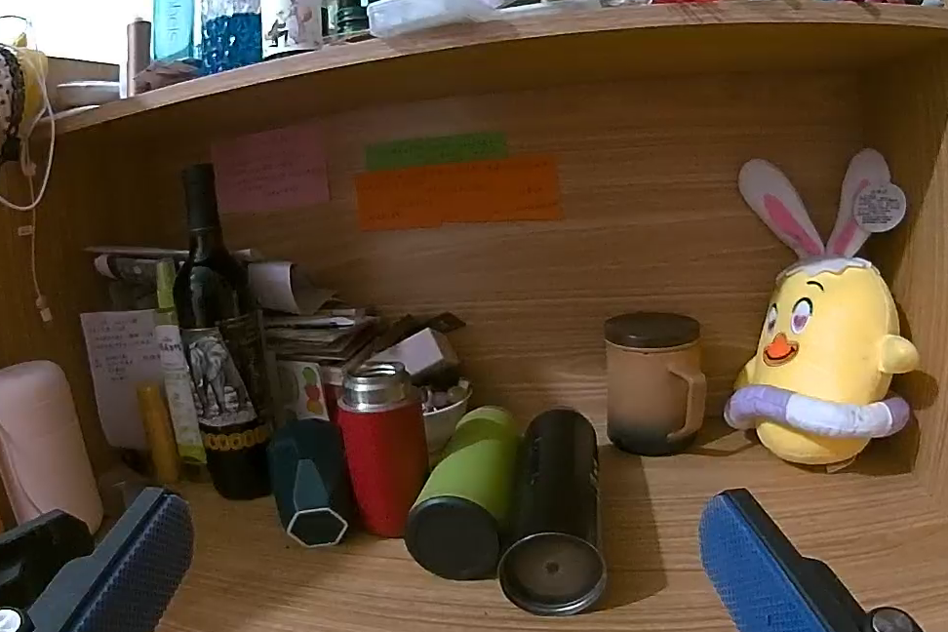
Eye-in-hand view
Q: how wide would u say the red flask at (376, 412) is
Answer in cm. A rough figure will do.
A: 6 centimetres or so.
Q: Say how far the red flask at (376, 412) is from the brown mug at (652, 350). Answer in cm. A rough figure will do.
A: Straight line: 24 centimetres.
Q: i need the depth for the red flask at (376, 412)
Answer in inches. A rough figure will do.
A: 16 inches from the camera.
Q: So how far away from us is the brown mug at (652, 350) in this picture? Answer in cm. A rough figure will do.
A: Looks like 49 centimetres.
